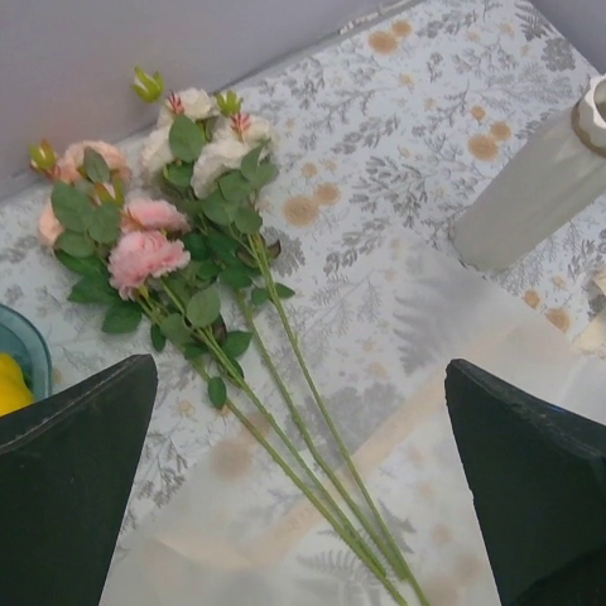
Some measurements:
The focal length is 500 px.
(1) quick check: the white wrapping paper at (239, 537) left or right of the tool tip
Solution: Left.
(2) Sideways distance, fingertips to the vase at (581, 152)?
Solution: 22.1 cm to the right.
(3) From where this photo was taken, how far away is the white wrapping paper at (239, 537)?
Solution: Roughly 46.5 cm.
